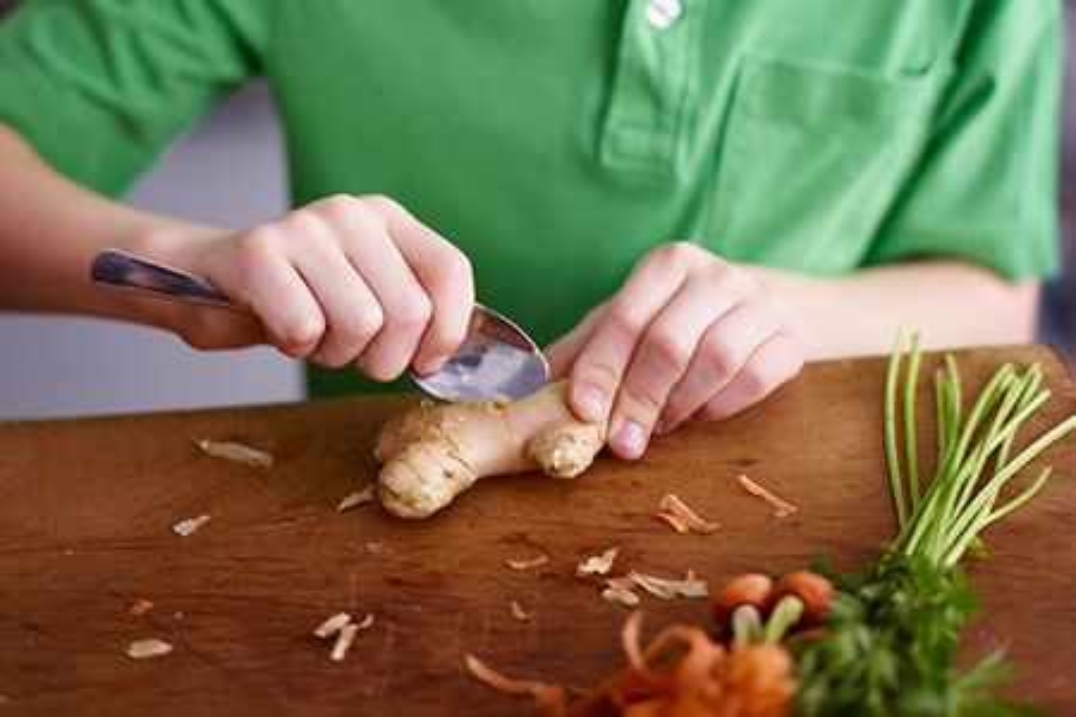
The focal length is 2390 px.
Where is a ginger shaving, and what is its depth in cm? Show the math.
Location: (673, 586)
Opposite edges: (630, 577), (708, 589)
Size in the image = √((708 - 630)² + (589 - 577)²) = 79 px
Physical size ≈ 3.1 cm
Depth = focal length · physical size / size in the image = 2390 · 3.1 / 79 = 93.8 cm
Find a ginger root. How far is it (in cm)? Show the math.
Location: (479, 448)
Opposite edges: (381, 469), (603, 426)
Size in the image = √((603 - 381)² + (469 - 426)²) = 226 px
Physical size ≈ 9.3 cm
Depth = focal length · physical size / size in the image = 2390 · 9.3 / 226 = 98.3 cm
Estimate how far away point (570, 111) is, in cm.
117.0
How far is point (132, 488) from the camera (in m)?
0.995
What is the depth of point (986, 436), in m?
0.994
